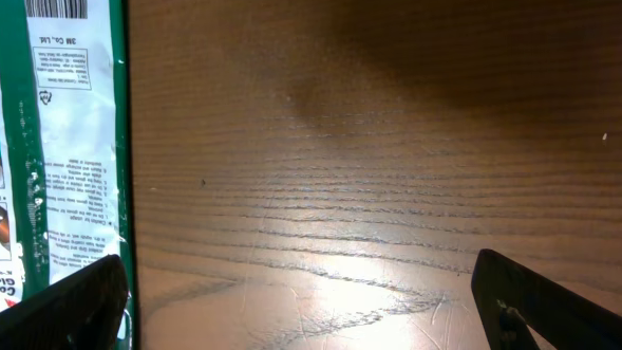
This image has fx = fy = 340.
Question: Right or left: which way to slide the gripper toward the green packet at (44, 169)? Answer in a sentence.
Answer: In this image, the green packet at (44, 169) sits on the gripper's left.

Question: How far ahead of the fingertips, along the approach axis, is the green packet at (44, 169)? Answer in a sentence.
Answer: In the pointing direction, the distance still to close between the jaws and the green packet at (44, 169) is 11.0 centimetres.

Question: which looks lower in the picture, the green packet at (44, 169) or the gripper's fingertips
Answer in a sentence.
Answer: In the picture, the gripper's fingertips appear lower than the green packet at (44, 169).

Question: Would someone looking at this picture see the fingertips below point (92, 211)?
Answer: Yes.

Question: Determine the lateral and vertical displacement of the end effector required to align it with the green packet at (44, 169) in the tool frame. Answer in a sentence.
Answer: Aligning the claw with the green packet at (44, 169) in the gripper frame takes 15.1 centimetres left and 2.0 centimetres down.

